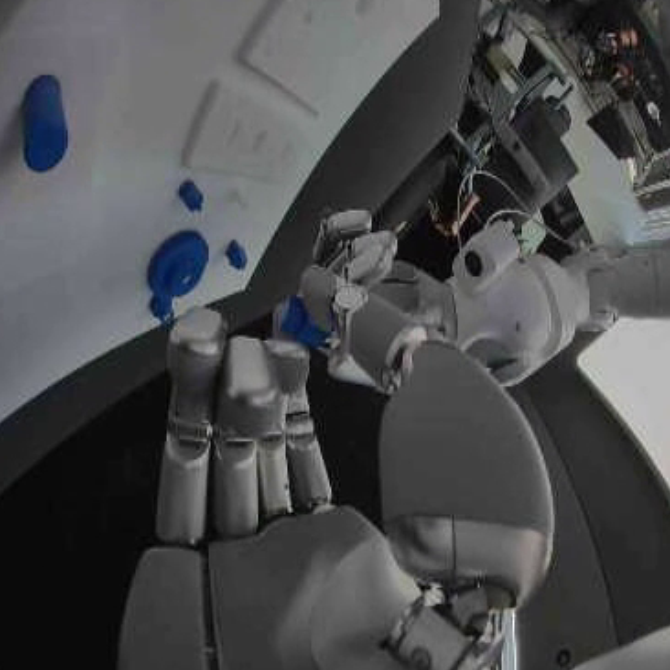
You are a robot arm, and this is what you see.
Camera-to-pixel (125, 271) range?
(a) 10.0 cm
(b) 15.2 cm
b
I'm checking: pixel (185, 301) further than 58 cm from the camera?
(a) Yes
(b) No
b
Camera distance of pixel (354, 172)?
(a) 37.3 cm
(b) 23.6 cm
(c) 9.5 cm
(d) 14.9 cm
a
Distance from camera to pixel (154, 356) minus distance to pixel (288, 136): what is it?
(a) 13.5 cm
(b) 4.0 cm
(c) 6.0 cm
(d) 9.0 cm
d
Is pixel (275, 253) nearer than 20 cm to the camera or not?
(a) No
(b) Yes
a
